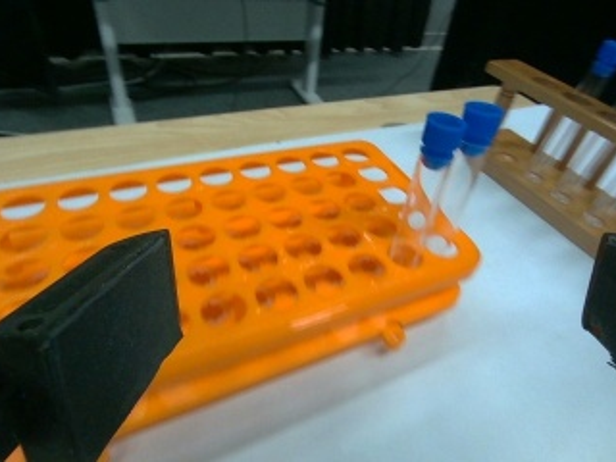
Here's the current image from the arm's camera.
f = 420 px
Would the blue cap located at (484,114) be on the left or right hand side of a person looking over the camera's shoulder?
right
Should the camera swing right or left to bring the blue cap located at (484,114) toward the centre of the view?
right
